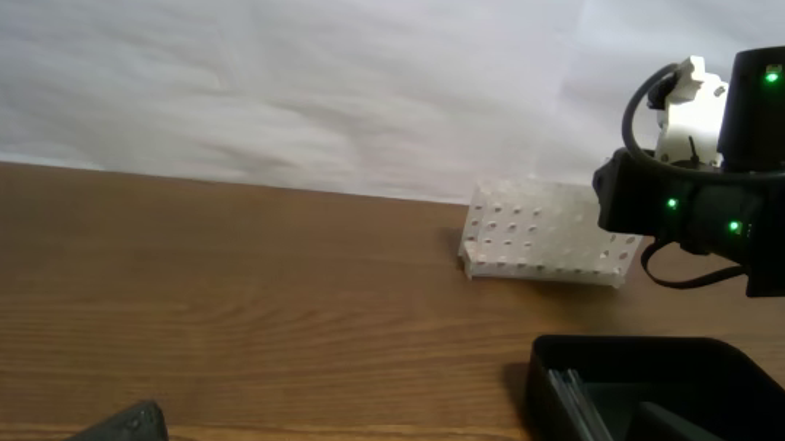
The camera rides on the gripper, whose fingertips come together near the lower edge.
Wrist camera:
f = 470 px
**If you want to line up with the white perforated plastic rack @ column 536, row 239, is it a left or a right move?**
right

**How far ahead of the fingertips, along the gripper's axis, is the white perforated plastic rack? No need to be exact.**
15in

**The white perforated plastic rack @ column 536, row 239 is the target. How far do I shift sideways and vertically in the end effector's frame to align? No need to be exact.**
right: 5in, then down: 5in

